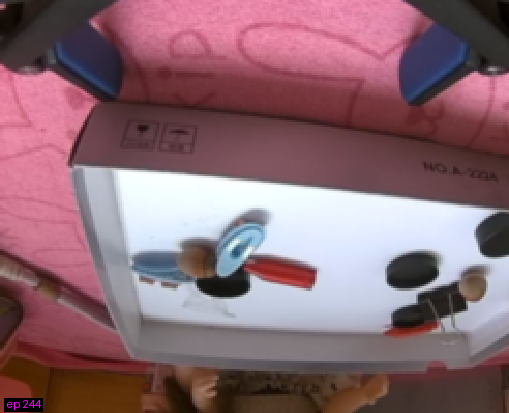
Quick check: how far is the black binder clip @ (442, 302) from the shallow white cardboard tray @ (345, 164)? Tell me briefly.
Just about 183 mm.
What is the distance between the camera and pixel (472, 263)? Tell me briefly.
259 mm.
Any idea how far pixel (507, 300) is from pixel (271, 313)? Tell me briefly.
About 190 mm apart.
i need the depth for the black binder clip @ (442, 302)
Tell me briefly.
Its depth is about 287 mm.
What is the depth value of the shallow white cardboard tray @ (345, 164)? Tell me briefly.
That's 160 mm.
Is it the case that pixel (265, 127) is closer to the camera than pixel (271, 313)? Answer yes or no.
Yes.
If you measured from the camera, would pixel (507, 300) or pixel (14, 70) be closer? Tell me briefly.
Looks like pixel (14, 70).
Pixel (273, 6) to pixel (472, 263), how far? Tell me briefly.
I'd say 211 mm.
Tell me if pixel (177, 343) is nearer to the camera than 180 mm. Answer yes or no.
No.
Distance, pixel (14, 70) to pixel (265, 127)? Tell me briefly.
Approximately 99 mm.
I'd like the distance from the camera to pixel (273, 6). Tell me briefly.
Roughly 135 mm.
